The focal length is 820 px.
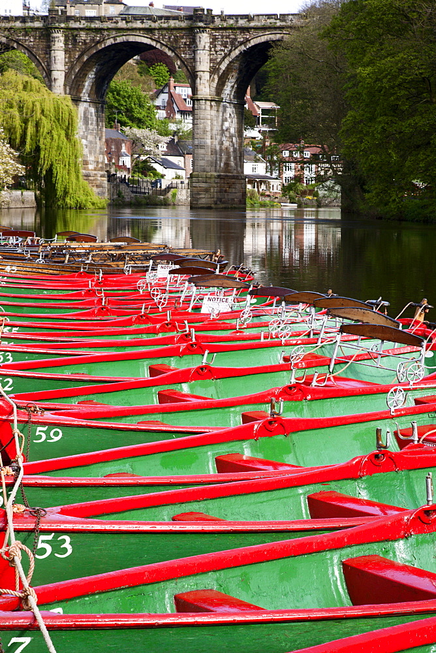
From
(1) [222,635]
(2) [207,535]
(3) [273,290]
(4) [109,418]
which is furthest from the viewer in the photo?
(3) [273,290]

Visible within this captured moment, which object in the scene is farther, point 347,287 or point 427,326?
point 347,287

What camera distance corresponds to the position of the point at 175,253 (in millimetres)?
19875

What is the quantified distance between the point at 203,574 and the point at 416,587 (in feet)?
3.69

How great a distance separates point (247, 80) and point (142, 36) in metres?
8.68

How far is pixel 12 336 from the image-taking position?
10.6 m

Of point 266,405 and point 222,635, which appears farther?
point 266,405

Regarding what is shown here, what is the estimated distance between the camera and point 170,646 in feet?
11.7

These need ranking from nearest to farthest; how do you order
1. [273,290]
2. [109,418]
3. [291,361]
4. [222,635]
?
[222,635], [109,418], [291,361], [273,290]

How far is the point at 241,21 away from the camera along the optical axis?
5894 centimetres

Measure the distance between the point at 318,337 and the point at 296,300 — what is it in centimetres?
58

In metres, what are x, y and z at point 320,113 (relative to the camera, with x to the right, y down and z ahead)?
(5.65, -11.70, 44.81)

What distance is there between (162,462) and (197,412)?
113 cm

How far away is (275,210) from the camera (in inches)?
2830

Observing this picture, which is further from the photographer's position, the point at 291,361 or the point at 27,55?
the point at 27,55

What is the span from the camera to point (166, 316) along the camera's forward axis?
1191 centimetres

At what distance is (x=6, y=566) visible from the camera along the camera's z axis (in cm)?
388

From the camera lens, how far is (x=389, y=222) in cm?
4175

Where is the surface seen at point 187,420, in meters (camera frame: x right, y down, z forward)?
(-0.27, 0.84, 7.31)

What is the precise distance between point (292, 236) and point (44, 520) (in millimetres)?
31624

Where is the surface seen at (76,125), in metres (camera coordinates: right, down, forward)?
(-6.75, -9.57, 38.78)

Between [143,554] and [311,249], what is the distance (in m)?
25.0

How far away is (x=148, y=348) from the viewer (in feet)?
32.9
